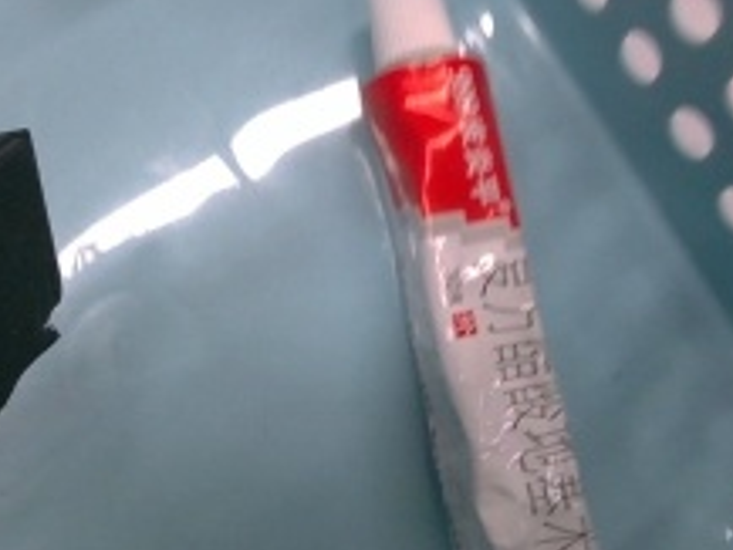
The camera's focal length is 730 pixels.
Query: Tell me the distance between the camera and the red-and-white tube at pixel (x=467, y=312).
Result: It's about 4.4 in away.
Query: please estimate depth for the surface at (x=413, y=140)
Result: It's about 4.5 in away.
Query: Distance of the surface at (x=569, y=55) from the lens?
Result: 5.2 in, roughly.
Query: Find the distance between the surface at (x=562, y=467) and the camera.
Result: I'd say 4.3 in.
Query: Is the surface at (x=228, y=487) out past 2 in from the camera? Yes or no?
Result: yes
